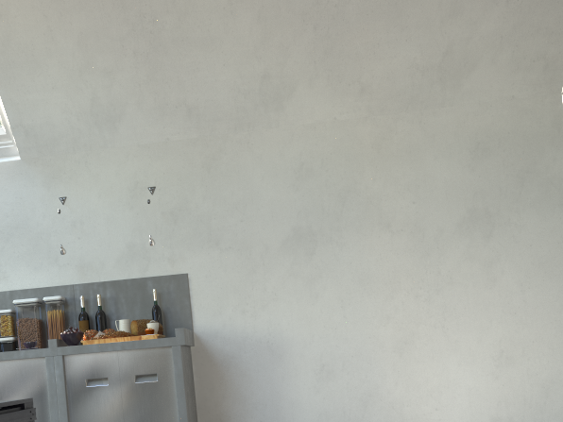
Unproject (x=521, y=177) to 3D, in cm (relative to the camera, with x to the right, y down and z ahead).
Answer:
(146, -18, 548)

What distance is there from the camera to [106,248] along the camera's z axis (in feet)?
17.7

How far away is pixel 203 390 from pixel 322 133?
71.9 inches

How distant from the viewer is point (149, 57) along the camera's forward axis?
5149mm

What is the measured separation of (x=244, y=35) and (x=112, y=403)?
2.33 meters

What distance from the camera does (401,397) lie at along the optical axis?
5235 mm

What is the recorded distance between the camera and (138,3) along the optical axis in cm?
495

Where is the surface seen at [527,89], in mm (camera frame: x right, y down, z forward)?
(1488, -721, 5535)

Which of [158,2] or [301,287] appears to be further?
[301,287]

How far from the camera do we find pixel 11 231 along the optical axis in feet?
17.7

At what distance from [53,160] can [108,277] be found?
878mm

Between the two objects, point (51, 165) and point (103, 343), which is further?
point (51, 165)

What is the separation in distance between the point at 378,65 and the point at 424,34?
1.01 feet

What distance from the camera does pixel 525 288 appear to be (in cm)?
536

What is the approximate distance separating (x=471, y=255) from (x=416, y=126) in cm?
88

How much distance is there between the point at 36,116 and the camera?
5.31 meters

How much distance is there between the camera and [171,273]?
5360mm

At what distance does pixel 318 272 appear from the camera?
537 centimetres

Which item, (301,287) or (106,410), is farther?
(301,287)

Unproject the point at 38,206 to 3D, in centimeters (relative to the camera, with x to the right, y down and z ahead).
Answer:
(-162, -5, 543)

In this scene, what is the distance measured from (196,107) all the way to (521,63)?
1.97 m
